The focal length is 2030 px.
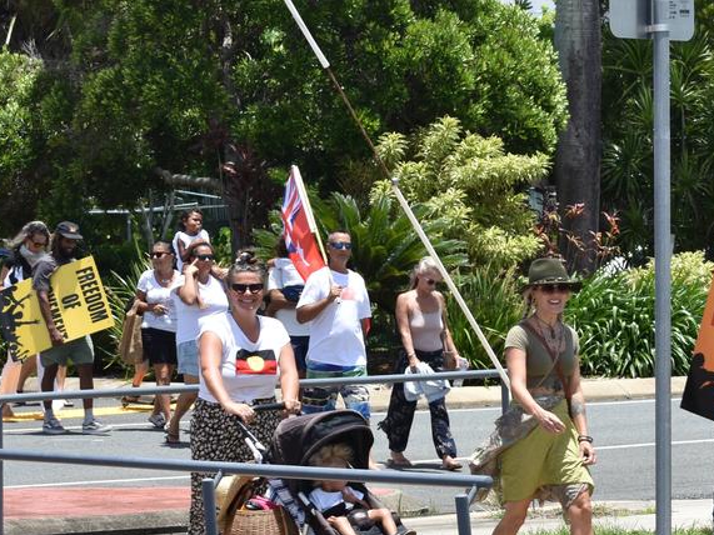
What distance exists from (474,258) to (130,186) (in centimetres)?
706

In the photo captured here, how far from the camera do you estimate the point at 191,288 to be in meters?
18.2

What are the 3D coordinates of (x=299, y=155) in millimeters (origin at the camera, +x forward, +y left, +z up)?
(28272, 797, 1554)

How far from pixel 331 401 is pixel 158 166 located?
1610cm

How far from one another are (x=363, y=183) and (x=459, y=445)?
33.2 feet

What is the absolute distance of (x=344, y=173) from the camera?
27.8m

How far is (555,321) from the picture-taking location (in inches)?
400

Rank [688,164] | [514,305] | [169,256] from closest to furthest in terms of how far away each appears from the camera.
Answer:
[169,256] < [514,305] < [688,164]

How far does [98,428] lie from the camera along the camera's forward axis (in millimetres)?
20163

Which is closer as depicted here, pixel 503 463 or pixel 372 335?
pixel 503 463

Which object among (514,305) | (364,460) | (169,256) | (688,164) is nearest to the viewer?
(364,460)

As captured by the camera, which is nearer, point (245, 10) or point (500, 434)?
point (500, 434)

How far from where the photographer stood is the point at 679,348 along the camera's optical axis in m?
25.2

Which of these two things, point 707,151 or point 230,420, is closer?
point 230,420

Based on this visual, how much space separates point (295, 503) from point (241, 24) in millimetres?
19150

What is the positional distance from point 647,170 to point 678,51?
92.9 inches

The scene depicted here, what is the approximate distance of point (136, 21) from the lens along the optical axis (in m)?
27.9

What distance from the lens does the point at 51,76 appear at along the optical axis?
104 feet

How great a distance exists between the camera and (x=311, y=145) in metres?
28.1

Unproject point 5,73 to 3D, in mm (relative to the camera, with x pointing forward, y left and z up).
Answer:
(32333, 5547, 3068)

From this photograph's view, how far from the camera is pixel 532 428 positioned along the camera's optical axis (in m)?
10.0

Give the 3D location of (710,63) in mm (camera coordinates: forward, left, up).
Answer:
(32324, -5652, 3266)

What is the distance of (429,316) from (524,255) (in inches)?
371
